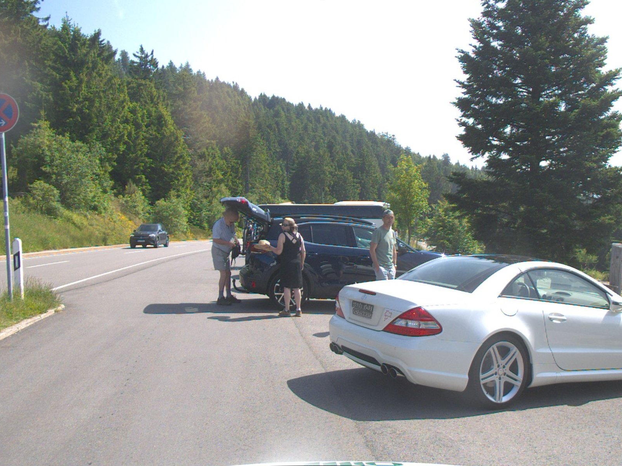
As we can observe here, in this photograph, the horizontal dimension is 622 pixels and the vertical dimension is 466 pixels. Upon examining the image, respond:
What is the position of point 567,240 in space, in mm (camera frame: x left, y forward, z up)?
(-7564, 18402, -221)

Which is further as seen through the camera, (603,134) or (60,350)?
(603,134)

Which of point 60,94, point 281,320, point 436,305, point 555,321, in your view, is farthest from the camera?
point 60,94

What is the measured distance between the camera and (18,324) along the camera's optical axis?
8953 mm

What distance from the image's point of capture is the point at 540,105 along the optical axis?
18361 mm

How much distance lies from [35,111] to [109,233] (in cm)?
1294

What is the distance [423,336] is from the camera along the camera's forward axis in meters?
5.39

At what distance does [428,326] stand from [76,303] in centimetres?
831

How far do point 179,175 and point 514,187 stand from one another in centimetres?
6540

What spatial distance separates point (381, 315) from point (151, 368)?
266 centimetres

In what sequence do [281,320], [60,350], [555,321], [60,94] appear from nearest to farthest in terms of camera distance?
1. [555,321]
2. [60,350]
3. [281,320]
4. [60,94]

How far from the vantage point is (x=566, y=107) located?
19.2 metres

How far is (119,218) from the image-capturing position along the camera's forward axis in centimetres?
6088

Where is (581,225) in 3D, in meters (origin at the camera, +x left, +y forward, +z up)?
(-7.87, 18.16, 0.22)

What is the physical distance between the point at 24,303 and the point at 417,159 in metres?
19.6

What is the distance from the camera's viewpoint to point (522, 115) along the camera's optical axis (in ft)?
61.2

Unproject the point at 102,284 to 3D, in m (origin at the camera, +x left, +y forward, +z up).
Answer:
(5.06, 15.35, -1.18)

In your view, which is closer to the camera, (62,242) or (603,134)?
(603,134)

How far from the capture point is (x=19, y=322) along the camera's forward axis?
897cm

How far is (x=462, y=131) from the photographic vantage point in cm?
2028

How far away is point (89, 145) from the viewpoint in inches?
2284

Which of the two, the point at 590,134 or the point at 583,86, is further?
the point at 583,86

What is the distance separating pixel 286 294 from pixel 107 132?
208 feet
